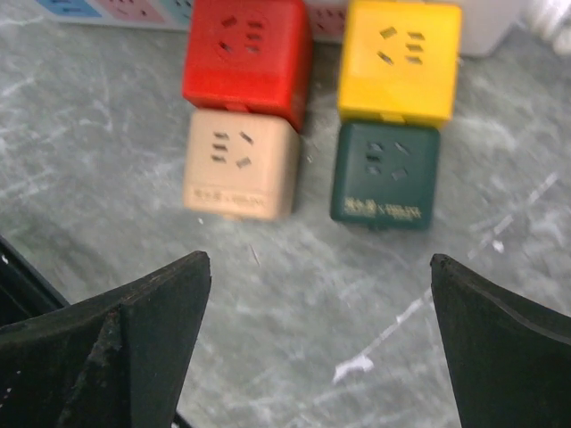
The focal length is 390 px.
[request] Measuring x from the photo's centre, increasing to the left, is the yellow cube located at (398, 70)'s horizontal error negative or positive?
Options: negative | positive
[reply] negative
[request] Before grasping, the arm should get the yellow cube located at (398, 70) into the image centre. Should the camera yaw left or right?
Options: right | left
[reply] right
